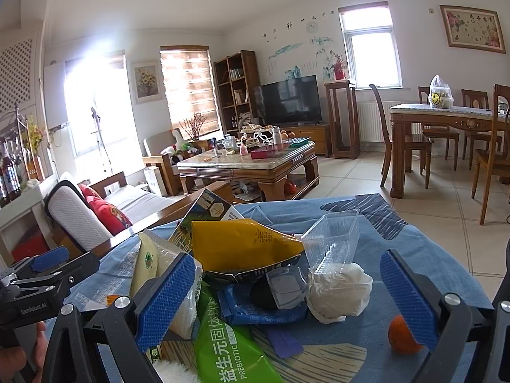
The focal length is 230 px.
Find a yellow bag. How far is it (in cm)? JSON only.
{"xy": [244, 244], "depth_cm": 22.3}
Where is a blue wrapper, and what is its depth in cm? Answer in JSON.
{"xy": [237, 311], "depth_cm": 17.8}
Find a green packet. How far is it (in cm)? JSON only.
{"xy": [244, 374], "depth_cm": 12.9}
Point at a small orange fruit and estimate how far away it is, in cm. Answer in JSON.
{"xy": [402, 343], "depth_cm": 12.5}
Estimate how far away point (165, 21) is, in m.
2.619
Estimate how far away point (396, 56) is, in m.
2.542
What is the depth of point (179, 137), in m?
3.383
